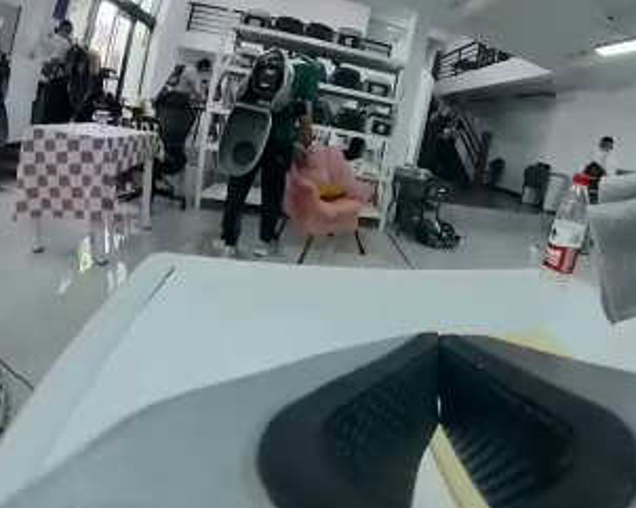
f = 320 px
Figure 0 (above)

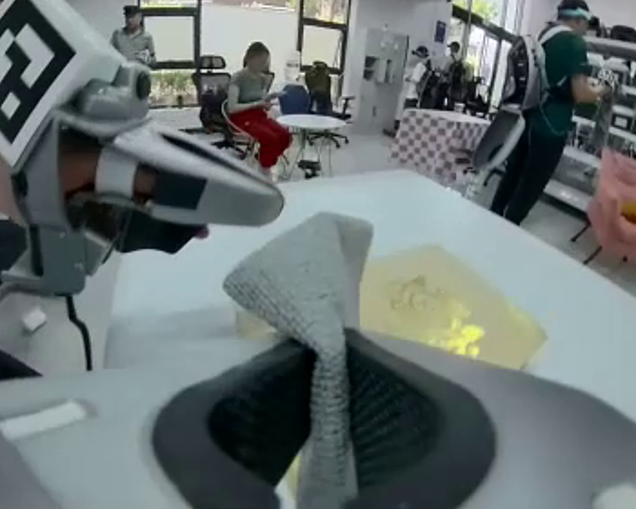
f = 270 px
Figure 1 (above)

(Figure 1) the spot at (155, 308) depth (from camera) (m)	0.3
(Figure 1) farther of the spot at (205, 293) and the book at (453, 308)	spot at (205, 293)
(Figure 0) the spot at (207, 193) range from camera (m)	3.8
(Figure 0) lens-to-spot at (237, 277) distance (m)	0.5
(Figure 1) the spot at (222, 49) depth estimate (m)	3.5
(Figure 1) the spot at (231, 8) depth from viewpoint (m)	3.1
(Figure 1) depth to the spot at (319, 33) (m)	3.8
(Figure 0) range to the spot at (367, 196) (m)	2.7
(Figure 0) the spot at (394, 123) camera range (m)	3.5
